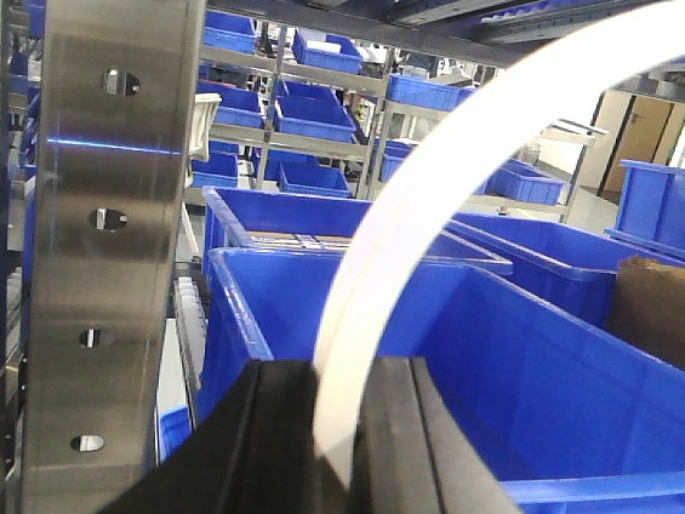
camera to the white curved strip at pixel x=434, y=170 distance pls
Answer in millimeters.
97 mm.
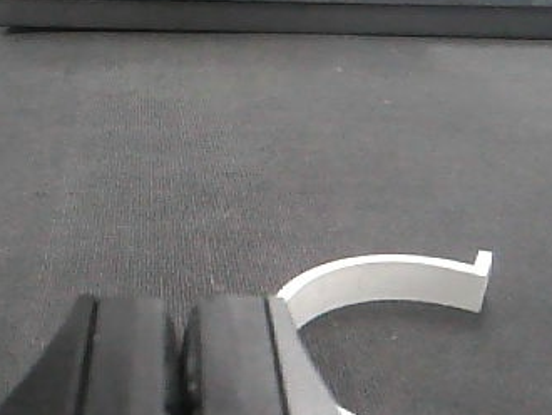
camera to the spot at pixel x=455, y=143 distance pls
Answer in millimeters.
690 mm.
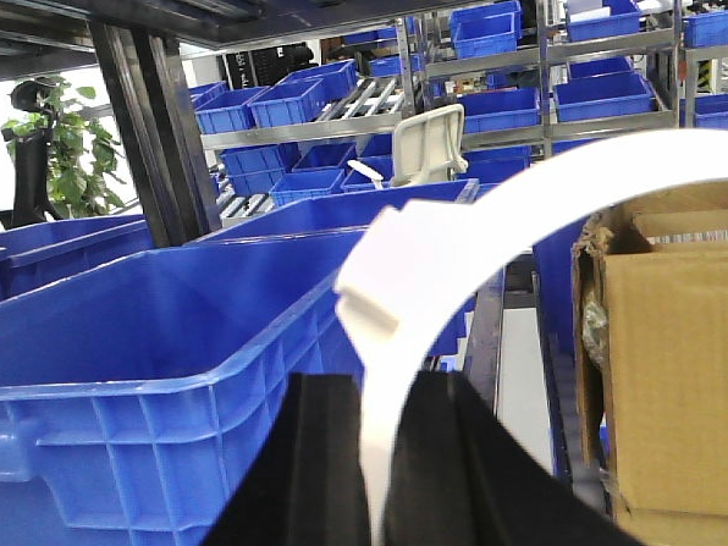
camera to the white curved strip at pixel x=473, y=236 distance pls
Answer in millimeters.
102 mm.
